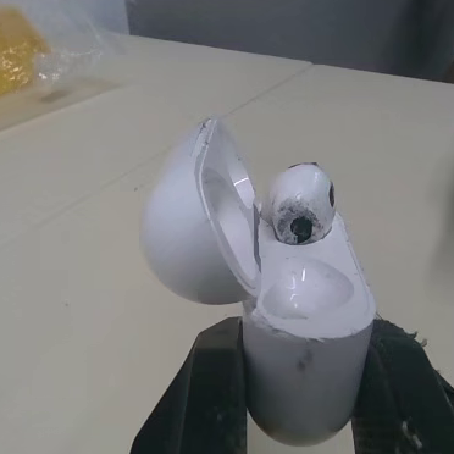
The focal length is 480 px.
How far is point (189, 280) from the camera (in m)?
0.075
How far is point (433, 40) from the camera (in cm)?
93.5
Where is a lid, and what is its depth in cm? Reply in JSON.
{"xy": [200, 219], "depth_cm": 6.9}
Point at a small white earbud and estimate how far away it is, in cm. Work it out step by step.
Location: (303, 190)
Edge pixels: (270, 204), (333, 204)
Size in the image = 333 - 270 = 63 px
Physical size ≈ 1.1 cm
Depth = focal length * physical size / size in the image = 480 * 1.1 / 63 = 8.4 cm
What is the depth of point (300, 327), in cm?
6.8
